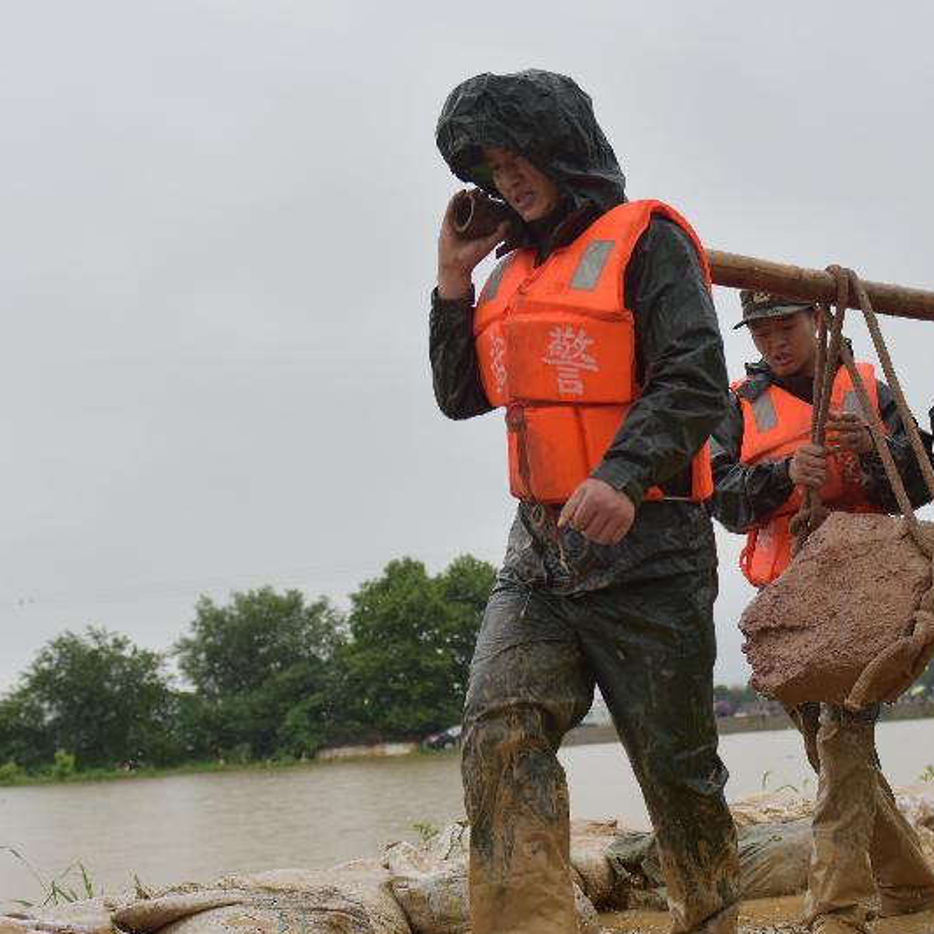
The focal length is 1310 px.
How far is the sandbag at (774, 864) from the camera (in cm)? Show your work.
Endpoints: (775, 822), (775, 897)
True size ≈ 29.0 cm
Size in pixels = 897 - 822 = 75 px
Depth = focal length * true size / size in pixels = 1310 * 29.0 / 75 = 506.5 cm
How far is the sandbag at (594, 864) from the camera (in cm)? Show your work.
Endpoints: (591, 818), (600, 910)
True size ≈ 33.8 cm
Size in pixels = sqrt((600 - 591)^2 + (910 - 818)^2) = 92 px
Depth = focal length * true size / size in pixels = 1310 * 33.8 / 92 = 481.3 cm
